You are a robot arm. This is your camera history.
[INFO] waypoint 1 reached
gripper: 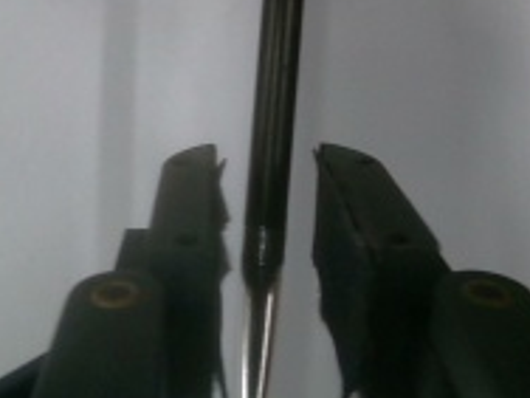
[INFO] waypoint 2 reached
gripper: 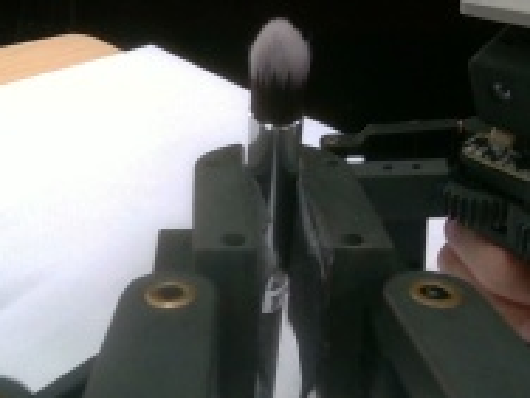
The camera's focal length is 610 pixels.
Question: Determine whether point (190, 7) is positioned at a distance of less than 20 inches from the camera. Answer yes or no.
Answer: No.

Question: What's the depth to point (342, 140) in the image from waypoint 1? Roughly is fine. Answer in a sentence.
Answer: Point (342, 140) in the image from waypoint 1 lies at roughly 7 inches from the camera.

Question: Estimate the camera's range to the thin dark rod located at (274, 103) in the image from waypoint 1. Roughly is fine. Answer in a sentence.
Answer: The camera sees the thin dark rod located at (274, 103) in the image from waypoint 1 at a depth of 4 inches.

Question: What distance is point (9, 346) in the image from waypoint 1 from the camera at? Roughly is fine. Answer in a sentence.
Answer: Point (9, 346) in the image from waypoint 1 sits 6 inches from the camera.

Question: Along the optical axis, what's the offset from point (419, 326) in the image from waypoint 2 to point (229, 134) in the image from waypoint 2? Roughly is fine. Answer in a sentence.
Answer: Measured from the camera, point (229, 134) in the image from waypoint 2 sits behind point (419, 326) in the image from waypoint 2 by 17 inches.

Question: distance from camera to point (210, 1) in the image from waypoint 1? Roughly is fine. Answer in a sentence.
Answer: Point (210, 1) in the image from waypoint 1 is at a depth of 7 inches.

